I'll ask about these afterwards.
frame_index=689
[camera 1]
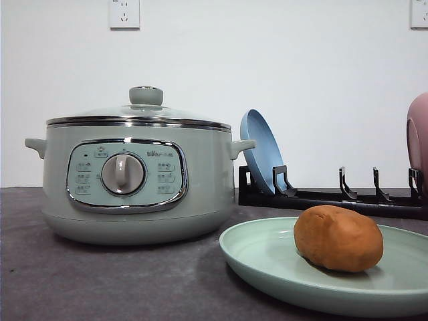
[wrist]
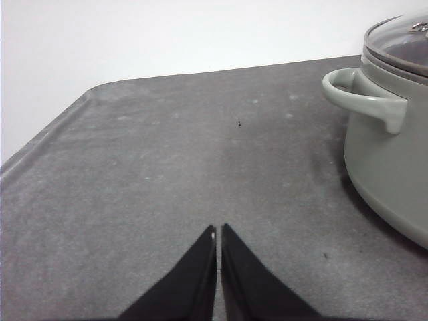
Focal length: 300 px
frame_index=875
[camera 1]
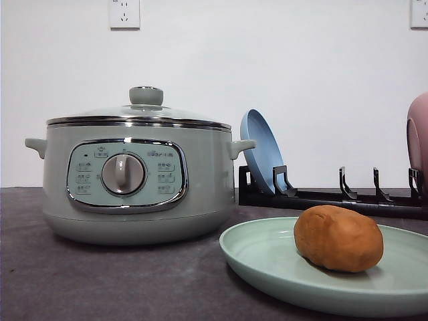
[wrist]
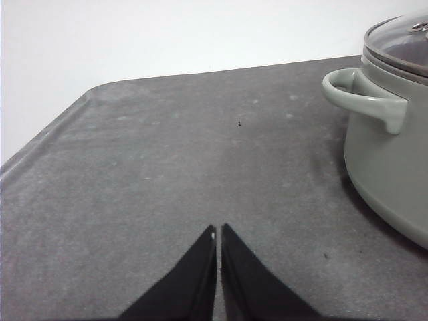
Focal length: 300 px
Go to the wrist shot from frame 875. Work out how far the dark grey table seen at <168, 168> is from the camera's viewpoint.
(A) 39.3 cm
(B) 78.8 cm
A
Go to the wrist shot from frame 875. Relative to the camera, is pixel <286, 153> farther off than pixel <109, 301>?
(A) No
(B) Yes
B
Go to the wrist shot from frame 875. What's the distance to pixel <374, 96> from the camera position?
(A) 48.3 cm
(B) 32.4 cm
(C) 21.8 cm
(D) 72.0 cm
C
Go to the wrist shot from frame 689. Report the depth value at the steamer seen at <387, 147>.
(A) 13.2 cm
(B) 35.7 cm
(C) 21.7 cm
C
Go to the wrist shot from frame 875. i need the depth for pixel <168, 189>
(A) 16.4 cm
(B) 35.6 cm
B
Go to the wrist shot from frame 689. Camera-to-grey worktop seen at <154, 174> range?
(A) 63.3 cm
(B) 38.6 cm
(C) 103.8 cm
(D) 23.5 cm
B
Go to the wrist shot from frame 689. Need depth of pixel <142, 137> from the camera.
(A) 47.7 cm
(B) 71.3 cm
A
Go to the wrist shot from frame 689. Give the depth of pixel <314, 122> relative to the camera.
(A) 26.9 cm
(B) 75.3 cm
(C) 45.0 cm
C
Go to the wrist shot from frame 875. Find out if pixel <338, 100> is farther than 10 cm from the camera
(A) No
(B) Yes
B
